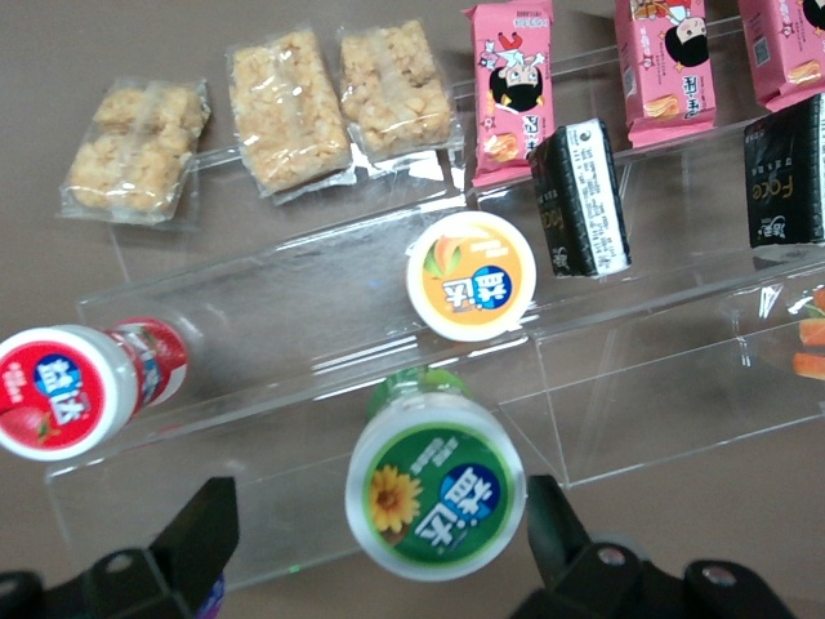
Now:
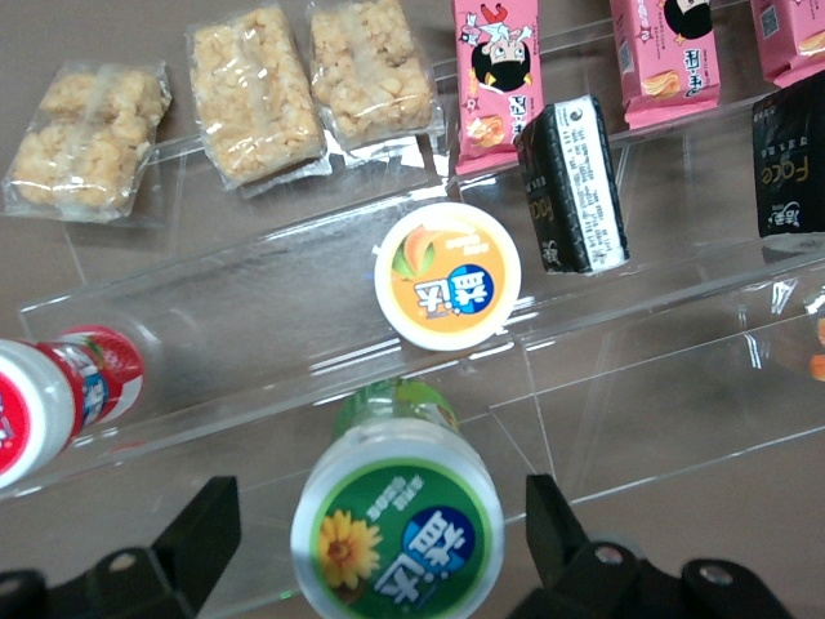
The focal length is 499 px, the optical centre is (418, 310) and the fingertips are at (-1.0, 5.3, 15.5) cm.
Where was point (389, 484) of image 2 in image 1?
[429, 444]
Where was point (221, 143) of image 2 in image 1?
[257, 154]
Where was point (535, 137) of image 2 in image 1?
[548, 154]
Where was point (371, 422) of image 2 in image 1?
[411, 396]
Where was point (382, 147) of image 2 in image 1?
[403, 160]
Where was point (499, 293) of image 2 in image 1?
[516, 291]
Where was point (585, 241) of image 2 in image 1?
[592, 248]
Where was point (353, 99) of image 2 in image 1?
[380, 116]
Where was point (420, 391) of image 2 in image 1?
[445, 377]
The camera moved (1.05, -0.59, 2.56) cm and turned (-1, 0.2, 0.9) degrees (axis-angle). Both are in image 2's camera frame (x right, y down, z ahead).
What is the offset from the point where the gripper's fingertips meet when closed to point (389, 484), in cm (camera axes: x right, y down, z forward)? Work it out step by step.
Same point in image 1: (429, 444)
Lens distortion: small
With the camera's turn undone = (429, 444) rotated by (1, -0.2, -0.9) degrees = (429, 435)
Disparity in y = 435 − 484 = -49 px
Pixels from centre = 435 − 310 = 125 px
Depth = (focal length × move down − pixels from centre × move ahead) ÷ disparity = (499 × (-0.59) − 125 × 2.56) ÷ (-49) = (-294.41 − 320) ÷ (-49) = -614.41 ÷ (-49) = 12.5 cm
Right of the camera = (x − centre x) × depth ÷ focal length = (389 − 418) × 12.5 ÷ 499 = -0.7 cm
Down from the camera = (y − centre y) × depth ÷ focal length = (484 − 310) × 12.5 ÷ 499 = 4.4 cm
From the fingertips = (right, down, depth) − fingertips = (-0.7, 4.4, 12.5) − (-1.0, 5.3, 15.5) = (0.3, -0.9, -3.0) cm
Would closing now pinch that exact spot? maybe
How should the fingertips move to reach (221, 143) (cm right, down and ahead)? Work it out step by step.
Same point in image 1: (257, 154)
Lens distortion: small
With the camera's turn undone = (257, 154) rotated by (1, -0.2, -0.9) degrees = (252, 147)
Disparity in x = 252 − 221 = 31 px
Pixels from centre = 252 − 418 = -166 px
Depth = (focal length × move right − pixels from centre × move ahead) ÷ disparity = (499 × 1.05 − (-166) × 2.56) ÷ 31 = (523.95 − (-424.96)) ÷ 31 = 948.91 ÷ 31 = 30.6 cm
Right of the camera = (x − centre x) × depth ÷ focal length = (221 − 418) × 30.6 ÷ 499 = -12.1 cm
Down from the camera = (y − centre y) × depth ÷ focal length = (143 − 310) × 30.6 ÷ 499 = -10.2 cm
From the fingertips = (right, down, depth) − fingertips = (-12.1, -10.2, 30.6) − (-1.0, 5.3, 15.5) = (-11.1, -15.5, 15.1) cm
Would closing now pinch that exact spot? no
